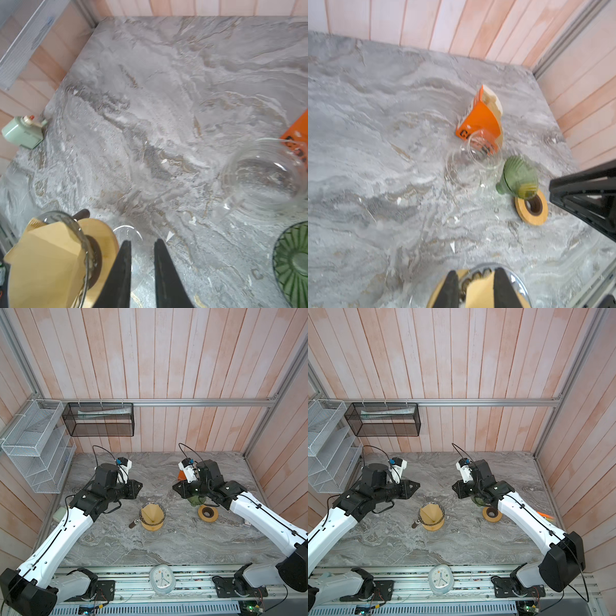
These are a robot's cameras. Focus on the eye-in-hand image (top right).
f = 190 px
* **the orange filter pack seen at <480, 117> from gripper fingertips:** 36.3 centimeters.
